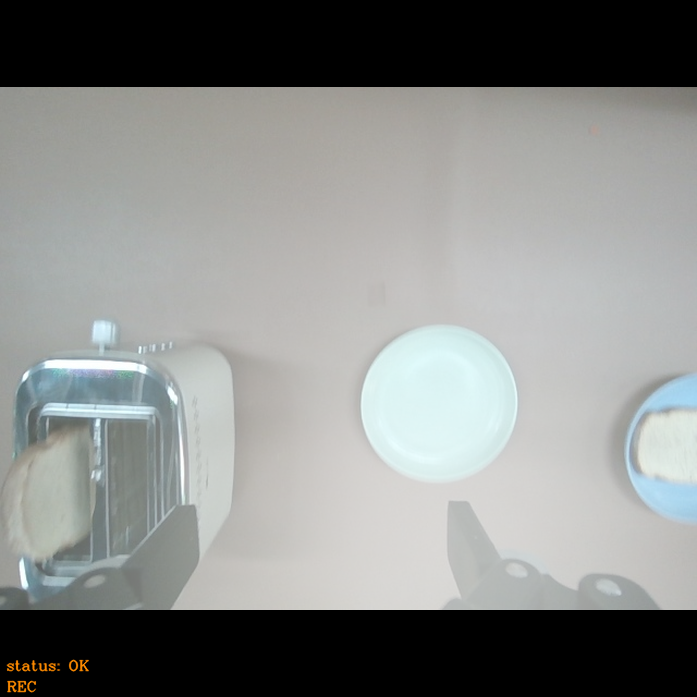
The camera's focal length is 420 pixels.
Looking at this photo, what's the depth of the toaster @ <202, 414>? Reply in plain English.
The distance between the lens and the toaster @ <202, 414> is 419 millimetres.
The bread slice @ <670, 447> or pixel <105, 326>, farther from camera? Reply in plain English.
Seen from the camera, of the bread slice @ <670, 447> and pixel <105, 326> the further one is the bread slice @ <670, 447>.
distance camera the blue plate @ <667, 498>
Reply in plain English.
The blue plate @ <667, 498> appears at a camera distance of 555 millimetres.
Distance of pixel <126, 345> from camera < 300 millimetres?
no
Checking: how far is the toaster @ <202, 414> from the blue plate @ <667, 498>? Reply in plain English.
The direct distance between the toaster @ <202, 414> and the blue plate @ <667, 498> works out to 598 millimetres.
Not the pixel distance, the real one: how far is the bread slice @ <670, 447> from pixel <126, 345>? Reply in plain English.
The bread slice @ <670, 447> and pixel <126, 345> sit about 719 millimetres from each other.
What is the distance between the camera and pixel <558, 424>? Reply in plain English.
Pixel <558, 424> sits 561 millimetres from the camera.
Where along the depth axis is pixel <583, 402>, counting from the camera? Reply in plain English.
Pixel <583, 402> lies at roughly 559 millimetres from the camera.
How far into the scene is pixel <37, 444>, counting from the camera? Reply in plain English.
Pixel <37, 444> is at a depth of 352 millimetres.
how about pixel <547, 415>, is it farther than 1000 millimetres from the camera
no
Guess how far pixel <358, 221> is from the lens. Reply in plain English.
From the viewpoint of this photo, pixel <358, 221> is 533 millimetres away.
